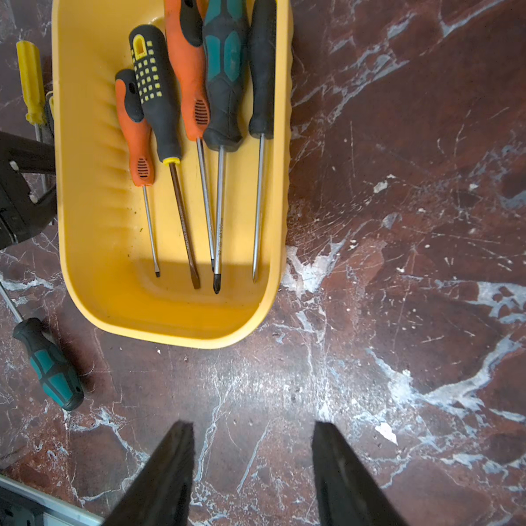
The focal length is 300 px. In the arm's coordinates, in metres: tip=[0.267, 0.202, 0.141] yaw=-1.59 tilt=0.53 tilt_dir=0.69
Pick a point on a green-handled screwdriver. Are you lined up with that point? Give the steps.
Green-handled screwdriver: pixel (227, 24)
Where the gripper would land: (317, 324)
Error right in the picture ~ -0.056 m
Error up in the picture ~ 0.188 m
Picture right, in the arm's axes = (cos(yaw), sin(yaw)) = (cos(-1.59), sin(-1.59)) = (-0.019, -1.000)
Picture up, in the arm's axes = (-sin(yaw), cos(yaw)) = (1.000, -0.019)
Move = error right * picture right + error up * picture up = -0.056 * (-0.019, -1.000) + 0.188 * (1.000, -0.019) = (0.189, 0.052) m
New position = tip + move = (0.267, 0.202) + (0.189, 0.052) = (0.456, 0.254) m
Distance to move = sqrt(0.189**2 + 0.052**2) = 0.196 m
Lined up (within 0.02 m)? 0.196 >= 0.02, so no
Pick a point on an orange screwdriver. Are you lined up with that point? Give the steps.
Orange screwdriver: pixel (128, 104)
Where the gripper would land: (317, 324)
Error right in the picture ~ -0.144 m
Error up in the picture ~ 0.156 m
Picture right, in the arm's axes = (cos(yaw), sin(yaw)) = (cos(-1.59), sin(-1.59)) = (-0.019, -1.000)
Picture up, in the arm's axes = (-sin(yaw), cos(yaw)) = (1.000, -0.019)
Move = error right * picture right + error up * picture up = -0.144 * (-0.019, -1.000) + 0.156 * (1.000, -0.019) = (0.159, 0.141) m
New position = tip + move = (0.267, 0.202) + (0.159, 0.141) = (0.426, 0.343) m
Distance to move = sqrt(0.159**2 + 0.141**2) = 0.213 m
Lined up (within 0.02 m)? 0.213 >= 0.02, so no
